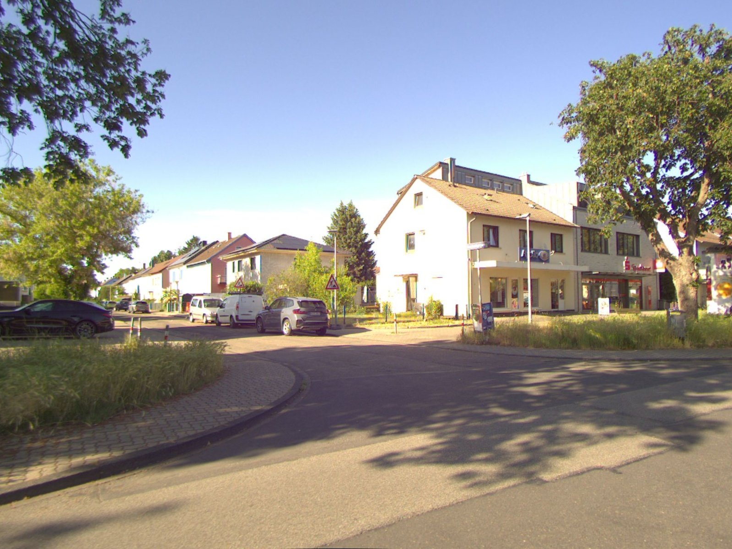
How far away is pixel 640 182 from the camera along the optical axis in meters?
14.5

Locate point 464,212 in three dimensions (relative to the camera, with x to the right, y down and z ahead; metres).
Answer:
(5.78, -3.51, 27.17)

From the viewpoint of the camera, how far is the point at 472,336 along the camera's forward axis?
1501 cm

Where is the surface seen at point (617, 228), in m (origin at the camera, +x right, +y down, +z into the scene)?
(20.54, -3.64, 38.22)

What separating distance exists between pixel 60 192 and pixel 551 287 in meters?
35.9

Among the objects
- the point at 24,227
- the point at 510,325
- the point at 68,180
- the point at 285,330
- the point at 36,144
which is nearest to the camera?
the point at 68,180

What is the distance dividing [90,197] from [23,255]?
6.03m

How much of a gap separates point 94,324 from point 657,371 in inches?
703

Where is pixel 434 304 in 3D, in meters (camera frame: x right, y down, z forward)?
(3.81, 1.58, 25.41)

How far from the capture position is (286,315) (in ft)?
60.3

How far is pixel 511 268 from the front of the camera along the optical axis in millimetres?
29629

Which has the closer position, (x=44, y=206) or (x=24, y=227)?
(x=44, y=206)

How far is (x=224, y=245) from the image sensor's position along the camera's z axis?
55.1m

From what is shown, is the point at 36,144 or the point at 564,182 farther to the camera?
the point at 564,182

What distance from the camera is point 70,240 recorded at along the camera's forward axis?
3094cm

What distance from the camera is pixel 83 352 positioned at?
661 cm

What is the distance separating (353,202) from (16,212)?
4188cm

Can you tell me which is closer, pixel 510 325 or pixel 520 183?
pixel 510 325

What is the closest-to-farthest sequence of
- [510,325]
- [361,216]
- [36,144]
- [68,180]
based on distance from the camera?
[68,180], [36,144], [510,325], [361,216]

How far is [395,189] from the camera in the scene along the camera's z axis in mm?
35230

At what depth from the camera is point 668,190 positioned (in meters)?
16.2

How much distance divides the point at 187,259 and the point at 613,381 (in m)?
60.3

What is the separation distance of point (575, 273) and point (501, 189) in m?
8.15
